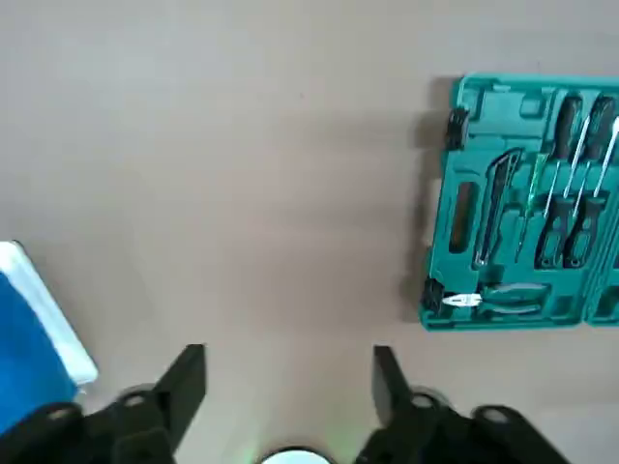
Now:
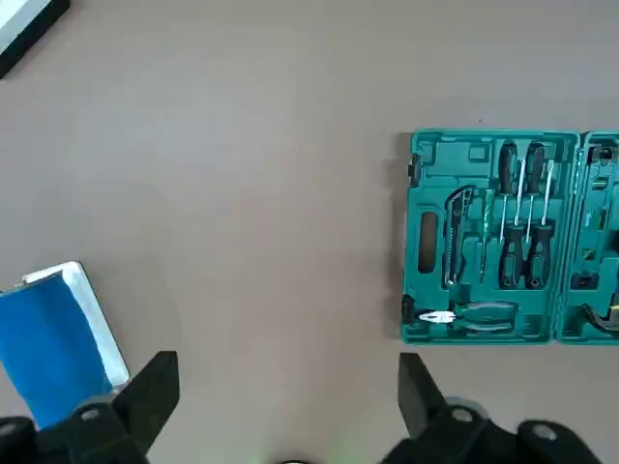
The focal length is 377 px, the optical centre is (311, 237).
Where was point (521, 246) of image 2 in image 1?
[567, 221]
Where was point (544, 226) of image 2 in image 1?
[596, 199]
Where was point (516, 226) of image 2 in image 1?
[565, 199]
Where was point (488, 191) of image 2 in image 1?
[539, 156]
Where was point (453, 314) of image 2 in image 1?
[479, 297]
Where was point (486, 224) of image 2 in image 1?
[530, 196]
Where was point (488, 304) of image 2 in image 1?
[519, 286]
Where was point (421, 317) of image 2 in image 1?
[444, 301]
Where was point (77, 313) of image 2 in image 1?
[23, 304]
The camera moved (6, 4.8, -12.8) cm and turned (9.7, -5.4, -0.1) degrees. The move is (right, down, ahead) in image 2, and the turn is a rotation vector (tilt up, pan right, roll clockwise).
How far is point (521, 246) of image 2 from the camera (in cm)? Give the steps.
In image 1: (567, 221)
Lens distortion: small
Without the rotation = (567, 221) rotated by (-9.7, 5.4, 0.1) degrees = (625, 287)
Disparity in x = 625 - 521 = 104 px
Pixels from centre = 625 - 311 = 314 px
Depth = (focal length * move right - pixels from centre * move ahead) / disparity = (377 * 6 - 314 * (-12.8)) / 104 = (2262 - (-4019.2)) / 104 = 6281.2 / 104 = 60.4 cm
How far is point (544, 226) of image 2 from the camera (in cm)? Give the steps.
In image 1: (596, 199)
Lens distortion: small
Without the rotation = (596, 199) rotated by (-9.7, 5.4, 0.1) degrees = (655, 263)
Disparity in x = 655 - 544 = 111 px
Pixels from centre = 655 - 311 = 344 px
Depth = (focal length * move right - pixels from centre * move ahead) / disparity = (377 * 6 - 344 * (-12.8)) / 111 = (2262 - (-4403.2)) / 111 = 6665.2 / 111 = 60.0 cm
